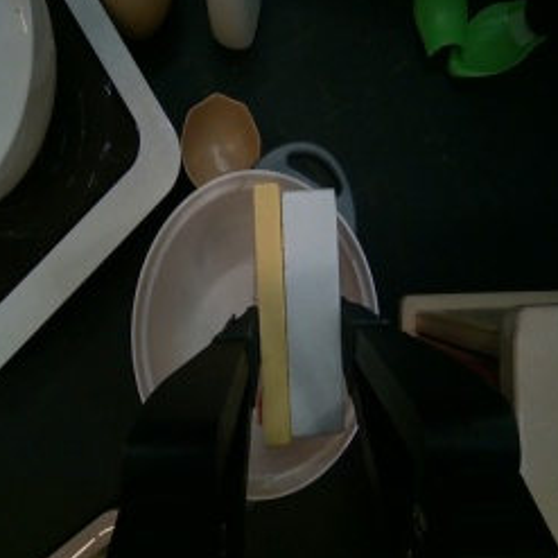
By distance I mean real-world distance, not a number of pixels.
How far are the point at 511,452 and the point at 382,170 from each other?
0.540 ft

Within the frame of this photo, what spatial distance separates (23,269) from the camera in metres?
0.181

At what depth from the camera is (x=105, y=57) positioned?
0.596 feet

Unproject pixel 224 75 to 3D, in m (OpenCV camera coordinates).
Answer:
(-0.032, -0.091, 0.210)

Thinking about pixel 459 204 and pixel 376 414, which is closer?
pixel 376 414

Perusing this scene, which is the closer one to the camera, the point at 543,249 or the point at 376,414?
the point at 376,414

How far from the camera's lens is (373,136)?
216 millimetres

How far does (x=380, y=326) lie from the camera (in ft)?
0.367

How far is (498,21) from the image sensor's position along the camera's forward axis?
20.5 centimetres

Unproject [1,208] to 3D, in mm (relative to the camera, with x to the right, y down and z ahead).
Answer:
(-142, -27, 180)

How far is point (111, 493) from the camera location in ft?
0.669

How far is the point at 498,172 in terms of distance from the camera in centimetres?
22.0

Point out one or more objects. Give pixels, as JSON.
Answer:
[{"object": "sushi", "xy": [297, 306]}]

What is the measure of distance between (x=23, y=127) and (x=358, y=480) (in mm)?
219

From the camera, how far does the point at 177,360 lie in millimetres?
194

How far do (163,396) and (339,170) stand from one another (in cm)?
16.0

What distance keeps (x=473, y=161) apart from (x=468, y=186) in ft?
0.041
